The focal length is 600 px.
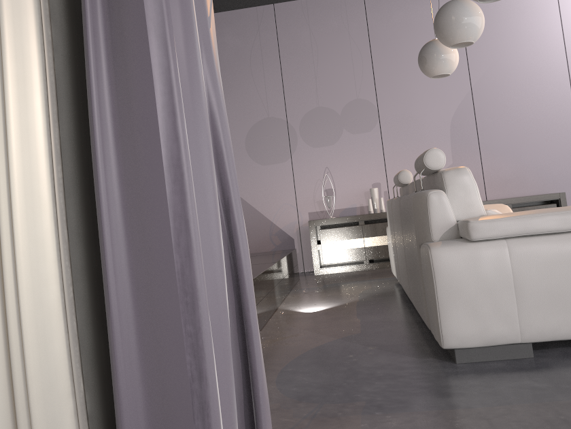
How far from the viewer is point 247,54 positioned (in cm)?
665

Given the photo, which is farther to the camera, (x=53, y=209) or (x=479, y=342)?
(x=479, y=342)

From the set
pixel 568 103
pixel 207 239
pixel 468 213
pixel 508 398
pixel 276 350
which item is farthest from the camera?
pixel 568 103

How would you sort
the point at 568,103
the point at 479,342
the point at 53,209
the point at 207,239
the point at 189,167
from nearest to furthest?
1. the point at 53,209
2. the point at 189,167
3. the point at 207,239
4. the point at 479,342
5. the point at 568,103

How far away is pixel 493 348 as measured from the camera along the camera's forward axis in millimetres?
2313

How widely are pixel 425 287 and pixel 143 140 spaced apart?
1.86 m

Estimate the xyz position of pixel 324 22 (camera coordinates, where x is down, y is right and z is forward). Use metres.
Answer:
(-2.12, 0.43, 6.55)

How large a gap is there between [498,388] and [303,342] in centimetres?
120

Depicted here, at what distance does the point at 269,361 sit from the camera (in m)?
2.71

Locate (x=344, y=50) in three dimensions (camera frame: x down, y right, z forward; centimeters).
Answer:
(-180, 65, 653)

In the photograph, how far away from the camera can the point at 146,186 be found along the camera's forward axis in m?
0.86

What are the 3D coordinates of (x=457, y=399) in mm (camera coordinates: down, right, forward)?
(574, 537, 1930)

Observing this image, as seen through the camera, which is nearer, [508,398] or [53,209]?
[53,209]

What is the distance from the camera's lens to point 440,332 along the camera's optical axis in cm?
232

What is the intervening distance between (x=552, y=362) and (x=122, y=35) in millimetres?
1970

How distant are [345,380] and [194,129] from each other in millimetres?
1508

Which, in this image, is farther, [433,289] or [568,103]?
[568,103]

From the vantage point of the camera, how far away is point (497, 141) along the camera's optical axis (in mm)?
6365

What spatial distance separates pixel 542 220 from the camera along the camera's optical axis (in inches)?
89.0

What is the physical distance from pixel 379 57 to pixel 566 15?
6.50 ft

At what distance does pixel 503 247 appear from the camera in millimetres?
2284

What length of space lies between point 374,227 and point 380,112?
1.31 m

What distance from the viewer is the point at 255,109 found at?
665 centimetres
